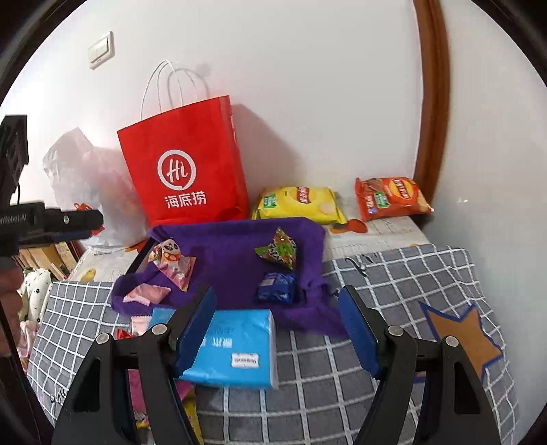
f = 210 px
Looking at this photo, what's the depth of point (257, 323) in centimeters? Estimated at 20.6 cm.
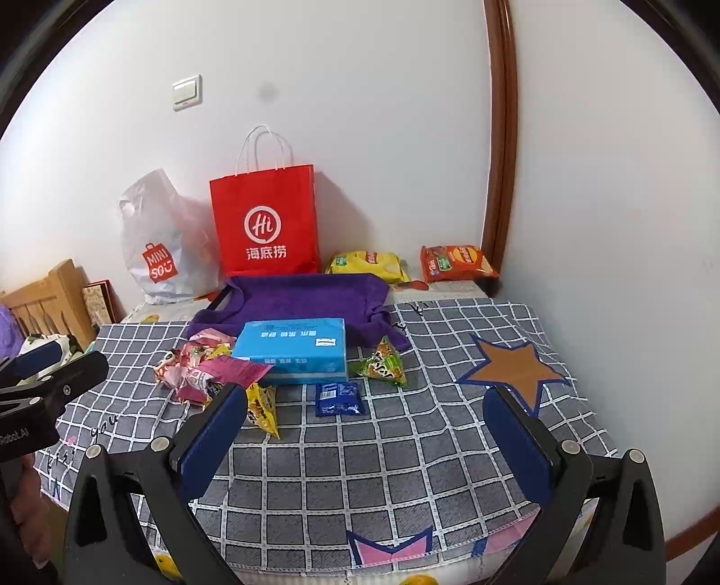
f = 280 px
Looking at this photo, what's the depth of point (182, 267) in centimeters? Estimated at 53.0 cm.
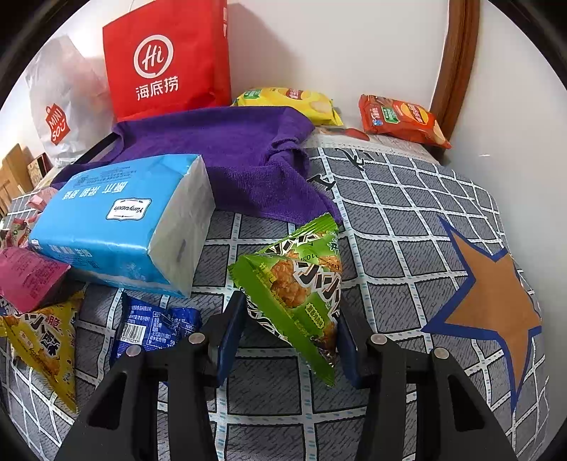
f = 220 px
Looking at this photo, what's the depth of point (209, 70) in centimeters? Estimated at 24.7 cm.
